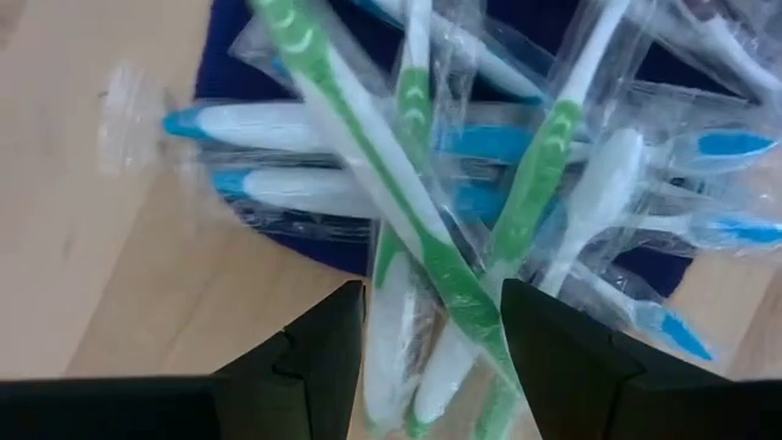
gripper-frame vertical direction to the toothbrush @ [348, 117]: Up.
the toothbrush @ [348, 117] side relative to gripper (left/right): Left.
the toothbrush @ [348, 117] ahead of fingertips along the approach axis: 0.7 centimeters.
